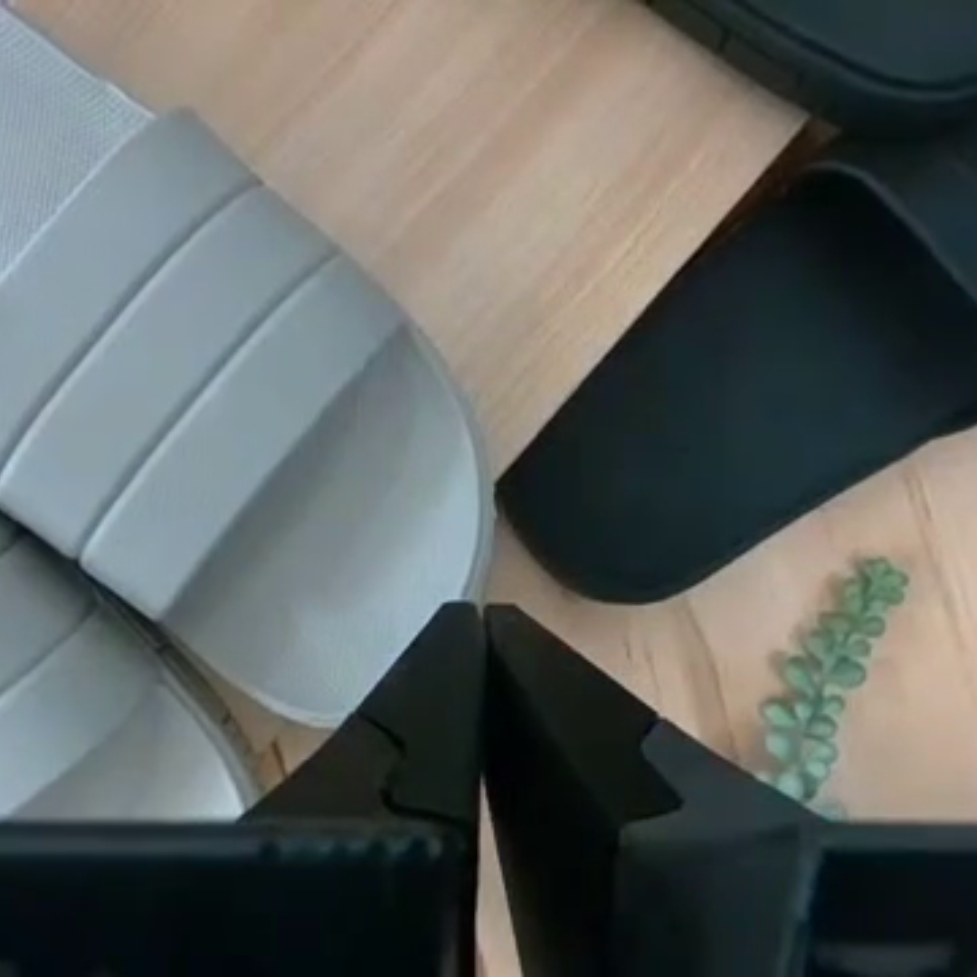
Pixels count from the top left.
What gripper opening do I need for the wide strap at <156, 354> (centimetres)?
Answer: Probably around 9.3 cm.
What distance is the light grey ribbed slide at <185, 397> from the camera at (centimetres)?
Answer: It's roughly 19.5 cm from the lens.
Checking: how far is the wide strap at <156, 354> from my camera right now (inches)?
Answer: Around 7.6 in.
